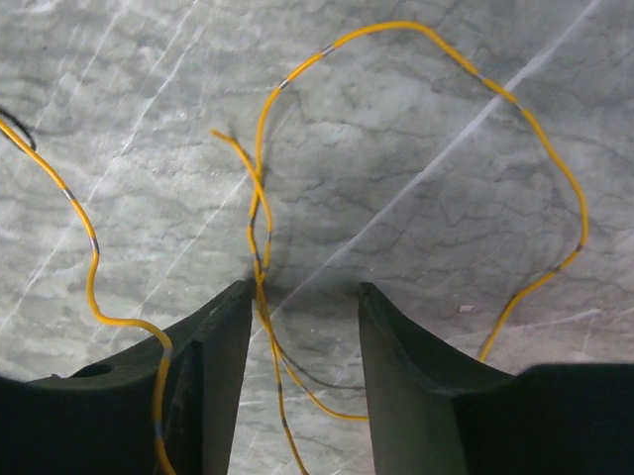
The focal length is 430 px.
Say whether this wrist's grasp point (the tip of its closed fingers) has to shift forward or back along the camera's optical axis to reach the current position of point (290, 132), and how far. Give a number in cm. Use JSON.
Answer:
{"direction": "back", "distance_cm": 2.2}

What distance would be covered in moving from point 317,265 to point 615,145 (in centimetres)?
9.8

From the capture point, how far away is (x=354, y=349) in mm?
165

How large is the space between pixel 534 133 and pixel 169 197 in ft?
0.372

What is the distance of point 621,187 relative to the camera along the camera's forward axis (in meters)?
0.131

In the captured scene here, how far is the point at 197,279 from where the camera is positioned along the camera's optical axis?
15.3cm

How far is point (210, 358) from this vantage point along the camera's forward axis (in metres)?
0.088

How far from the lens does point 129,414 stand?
53 millimetres

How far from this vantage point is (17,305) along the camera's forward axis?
16.2 cm

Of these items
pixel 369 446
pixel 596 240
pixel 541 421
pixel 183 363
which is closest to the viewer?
pixel 541 421

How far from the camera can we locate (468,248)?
143mm

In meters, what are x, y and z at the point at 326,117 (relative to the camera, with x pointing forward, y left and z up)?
(0.125, -0.003, 0.035)

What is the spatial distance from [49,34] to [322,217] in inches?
3.68

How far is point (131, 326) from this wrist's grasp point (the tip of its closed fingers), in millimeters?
68

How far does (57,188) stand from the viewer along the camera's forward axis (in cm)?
13.9

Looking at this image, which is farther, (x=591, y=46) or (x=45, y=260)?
(x=45, y=260)

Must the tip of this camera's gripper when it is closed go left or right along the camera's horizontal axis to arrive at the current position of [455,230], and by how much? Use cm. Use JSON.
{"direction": "right", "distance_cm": 5.0}

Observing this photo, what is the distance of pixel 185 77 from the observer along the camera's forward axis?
122mm

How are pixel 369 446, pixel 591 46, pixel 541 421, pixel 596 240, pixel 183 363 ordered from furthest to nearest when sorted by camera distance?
pixel 369 446 → pixel 596 240 → pixel 591 46 → pixel 183 363 → pixel 541 421

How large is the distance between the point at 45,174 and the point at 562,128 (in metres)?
0.160

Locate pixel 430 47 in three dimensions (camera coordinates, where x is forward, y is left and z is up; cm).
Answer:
(11.5, -3.1, 5.1)

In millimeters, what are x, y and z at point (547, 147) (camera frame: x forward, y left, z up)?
(126, -68, 27)

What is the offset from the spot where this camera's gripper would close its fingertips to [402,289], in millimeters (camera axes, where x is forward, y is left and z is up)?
(2, -35, 0)

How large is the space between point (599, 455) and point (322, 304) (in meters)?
0.128

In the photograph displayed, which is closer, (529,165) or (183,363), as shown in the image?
(183,363)

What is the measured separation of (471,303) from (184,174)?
10.7cm

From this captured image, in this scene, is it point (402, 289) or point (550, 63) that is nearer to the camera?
point (550, 63)
